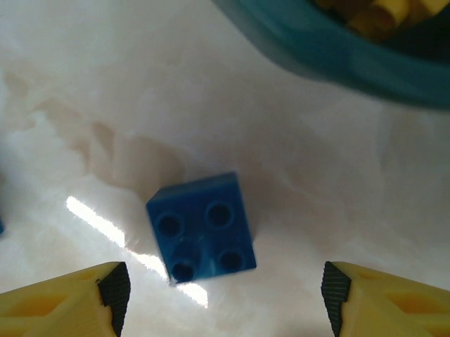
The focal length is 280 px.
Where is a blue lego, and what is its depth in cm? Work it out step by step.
Position in the image: (202, 227)
Edge pixels: (156, 239), (246, 219)
Apparent size = sqrt((246 - 156)**2 + (239 - 219)**2) = 92 px
Physical size ~ 3.0 cm
Depth = focal length * physical size / apparent size = 280 * 3.0 / 92 = 9.1 cm
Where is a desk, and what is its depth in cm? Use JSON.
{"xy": [77, 77], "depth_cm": 10.1}
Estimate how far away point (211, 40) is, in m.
0.098
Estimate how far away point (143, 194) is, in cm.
11.0
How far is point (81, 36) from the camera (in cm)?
9.8
